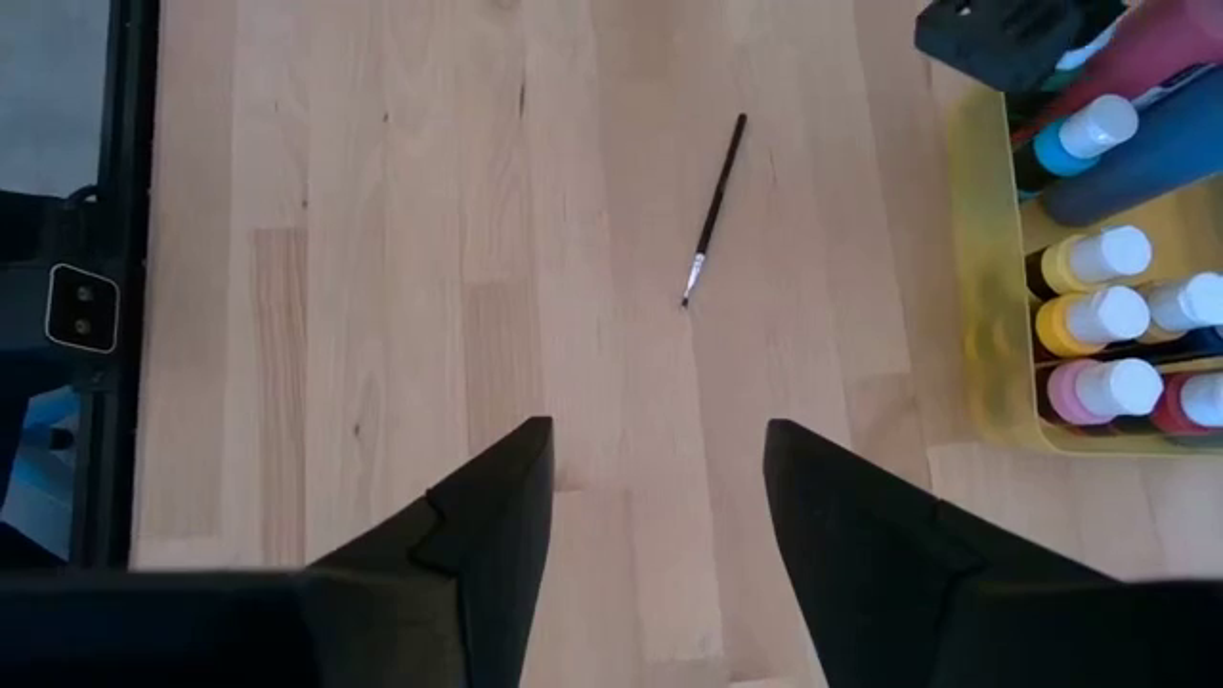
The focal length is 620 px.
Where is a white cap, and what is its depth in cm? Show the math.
Pixel: (1101, 125)
Endpoints: (1086, 108), (1111, 146)
Apparent size = √((1111 - 1086)² + (146 - 108)²) = 45 px
Real size ≈ 2.4 cm
Depth = focal length · real size / apparent size = 620 · 2.4 / 45 = 33.1 cm
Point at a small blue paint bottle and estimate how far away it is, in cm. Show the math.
Pixel: (1063, 151)
Endpoints: (1059, 121), (1086, 170)
Apparent size = √((1086 - 1059)² + (170 - 121)²) = 56 px
Real size ≈ 3.1 cm
Depth = focal length · real size / apparent size = 620 · 3.1 / 56 = 34.3 cm
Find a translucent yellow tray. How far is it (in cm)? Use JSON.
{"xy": [1000, 232], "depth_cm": 36.5}
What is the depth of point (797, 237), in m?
0.41
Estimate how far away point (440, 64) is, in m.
0.41
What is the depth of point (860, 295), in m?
0.40
